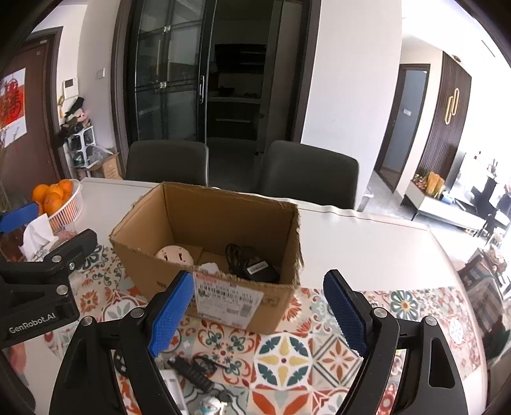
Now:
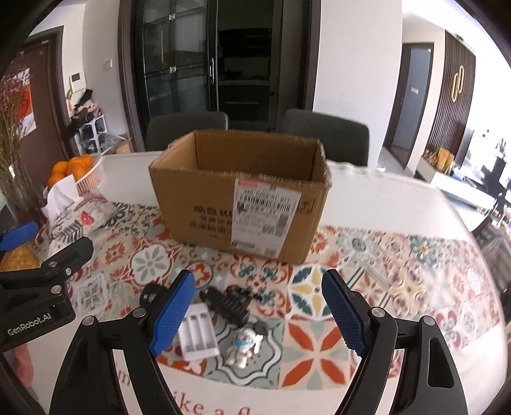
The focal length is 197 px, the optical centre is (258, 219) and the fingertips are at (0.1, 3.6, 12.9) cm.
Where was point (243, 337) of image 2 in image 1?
[208, 405]
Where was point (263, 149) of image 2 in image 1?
[235, 209]
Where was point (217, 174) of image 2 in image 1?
[175, 261]
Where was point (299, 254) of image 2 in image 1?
[266, 327]
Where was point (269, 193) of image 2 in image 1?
[229, 288]
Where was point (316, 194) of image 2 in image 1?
[281, 294]
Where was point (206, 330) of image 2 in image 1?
[175, 393]
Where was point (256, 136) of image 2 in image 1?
[229, 195]
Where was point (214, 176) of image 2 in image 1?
[171, 265]
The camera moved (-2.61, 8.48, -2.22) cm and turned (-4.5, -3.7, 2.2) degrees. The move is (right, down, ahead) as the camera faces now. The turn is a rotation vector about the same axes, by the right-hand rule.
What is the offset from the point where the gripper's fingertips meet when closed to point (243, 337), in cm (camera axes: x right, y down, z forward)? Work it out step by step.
Same point in image 1: (208, 405)
Lens distortion: too large to triangulate
Estimated depth ≈ 20.2 cm
Right of the camera ≈ -1.7 cm
Down from the camera ≈ 13.8 cm
From the fingertips = (right, down, depth) − fingertips = (-1.7, 13.8, 20.2) − (0.1, 3.6, 12.9) = (-1.8, 10.2, 7.3) cm
Would closing now pinch that exact spot? no
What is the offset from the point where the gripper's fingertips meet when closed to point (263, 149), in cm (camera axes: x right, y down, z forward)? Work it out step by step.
Same point in image 1: (235, 209)
Lens distortion: too large to triangulate
Estimated depth ≈ 33.1 cm
Right of the camera ≈ 0.9 cm
Down from the camera ≈ -12.4 cm
From the fingertips = (right, down, depth) − fingertips = (0.9, -12.4, 33.1) − (0.1, 3.6, 12.9) = (0.8, -16.0, 20.2) cm
Would closing now pinch that exact spot? no
